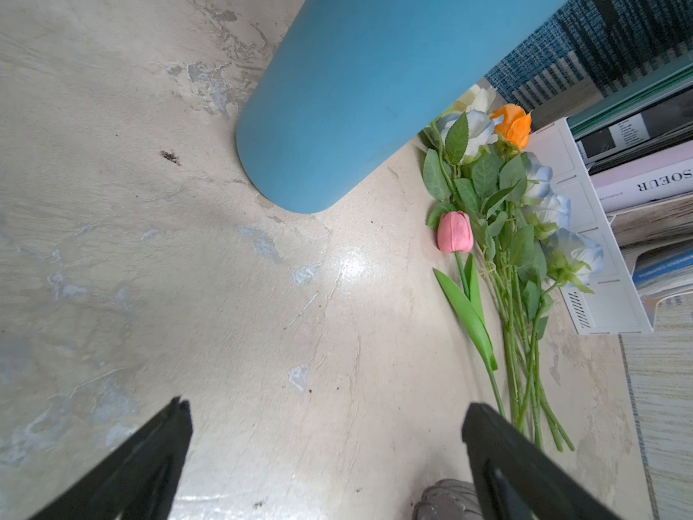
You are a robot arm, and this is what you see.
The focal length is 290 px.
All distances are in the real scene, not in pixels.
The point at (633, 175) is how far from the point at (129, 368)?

619 millimeters

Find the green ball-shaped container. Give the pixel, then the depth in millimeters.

Can't see any green ball-shaped container

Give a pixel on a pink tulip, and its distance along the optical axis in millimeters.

(453, 231), 314 millimeters

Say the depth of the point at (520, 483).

74 millimeters

